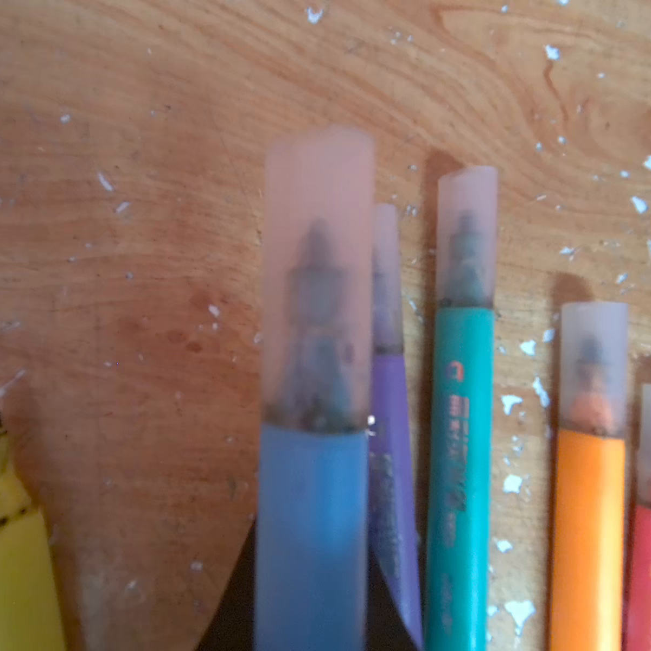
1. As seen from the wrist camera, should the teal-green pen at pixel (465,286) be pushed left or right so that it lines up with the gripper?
Left.
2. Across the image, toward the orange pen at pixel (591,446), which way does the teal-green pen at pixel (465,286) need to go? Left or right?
Right.
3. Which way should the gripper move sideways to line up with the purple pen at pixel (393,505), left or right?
Right.
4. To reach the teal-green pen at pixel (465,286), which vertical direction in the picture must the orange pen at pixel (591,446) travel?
Up.
